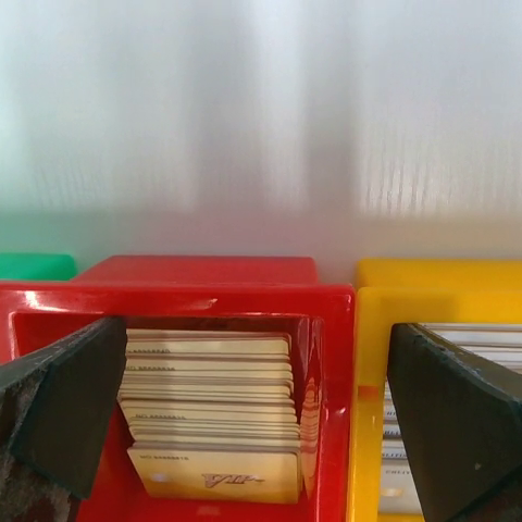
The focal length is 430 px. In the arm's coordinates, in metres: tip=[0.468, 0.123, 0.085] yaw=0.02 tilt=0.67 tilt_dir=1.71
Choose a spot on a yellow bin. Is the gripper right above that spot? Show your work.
Yellow bin: at (401, 290)
Going straight down, the gripper lands at: (267, 280)
Offset right in the picture ~ 0.045 m
Offset up in the picture ~ 0.017 m (as if seen from straight overhead; perspective puts the point's pixel below the landing spot)
Picture right, in the arm's axes = (cos(yaw), sin(yaw)) = (cos(0.02), sin(0.02)) = (1.000, 0.020)
Picture up, in the arm's axes = (-sin(yaw), cos(yaw)) = (-0.020, 1.000)
Move = offset right * picture right + offset up * picture up = 0.045 * (1.000, 0.020) + 0.017 * (-0.020, 1.000) = (0.045, 0.018) m
Goal = tip + move = (0.468, 0.123) + (0.045, 0.018) = (0.513, 0.141) m
Length of the move = sqrt(0.045**2 + 0.018**2) = 0.048 m
Lined up (within 0.02 m)? 0.048 >= 0.02, so no
